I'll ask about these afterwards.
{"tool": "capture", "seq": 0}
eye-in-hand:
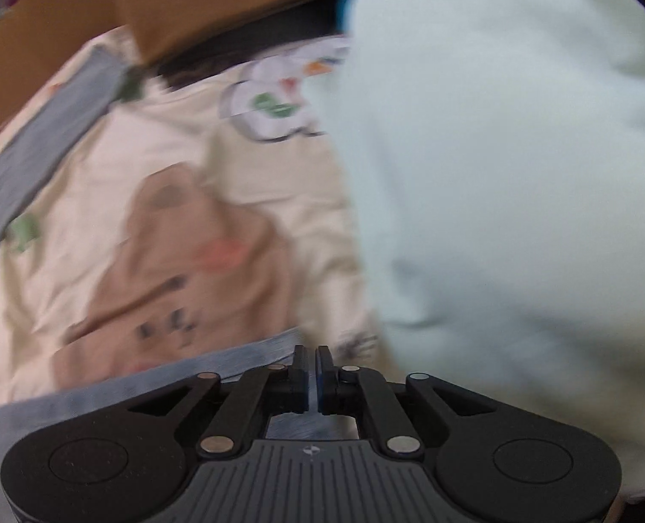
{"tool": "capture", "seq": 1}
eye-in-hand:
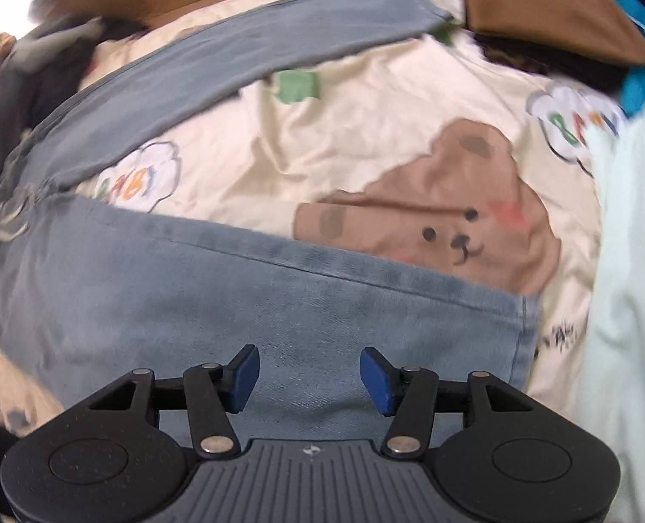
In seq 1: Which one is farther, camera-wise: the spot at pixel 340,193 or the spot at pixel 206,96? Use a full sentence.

Of the pair the spot at pixel 340,193 and the spot at pixel 206,96, the one farther out is the spot at pixel 206,96.

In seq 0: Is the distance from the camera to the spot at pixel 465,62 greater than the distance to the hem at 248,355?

Nope.

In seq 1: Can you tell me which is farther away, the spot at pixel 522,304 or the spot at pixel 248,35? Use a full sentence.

Checking the spot at pixel 522,304 against the spot at pixel 248,35, the farther from the camera turns out to be the spot at pixel 248,35.

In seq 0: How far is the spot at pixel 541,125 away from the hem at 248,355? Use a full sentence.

Measured in 3D, the distance from the spot at pixel 541,125 to the hem at 248,355 is 0.187 m.

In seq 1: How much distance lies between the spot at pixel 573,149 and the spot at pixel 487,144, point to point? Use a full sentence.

The real-world distance between the spot at pixel 573,149 and the spot at pixel 487,144 is approximately 0.105 m.

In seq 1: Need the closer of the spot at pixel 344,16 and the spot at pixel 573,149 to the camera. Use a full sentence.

Between the spot at pixel 344,16 and the spot at pixel 573,149, the one closer to the camera is the spot at pixel 573,149.

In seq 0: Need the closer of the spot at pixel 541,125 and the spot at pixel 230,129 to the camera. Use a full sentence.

Depth-wise, of the spot at pixel 541,125 and the spot at pixel 230,129, the nearer is the spot at pixel 541,125.

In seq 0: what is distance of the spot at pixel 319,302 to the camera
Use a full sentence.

The camera's distance to the spot at pixel 319,302 comes out to 0.193 m.

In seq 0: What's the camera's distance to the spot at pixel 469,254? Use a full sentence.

Seen from the camera, the spot at pixel 469,254 lies at a depth of 0.109 m.

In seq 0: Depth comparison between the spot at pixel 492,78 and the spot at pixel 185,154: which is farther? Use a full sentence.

Of the spot at pixel 492,78 and the spot at pixel 185,154, the one farther from the camera is the spot at pixel 185,154.

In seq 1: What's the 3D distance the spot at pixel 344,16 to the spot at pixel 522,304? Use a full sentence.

As the crow flies, the spot at pixel 344,16 to the spot at pixel 522,304 is 0.407 m.

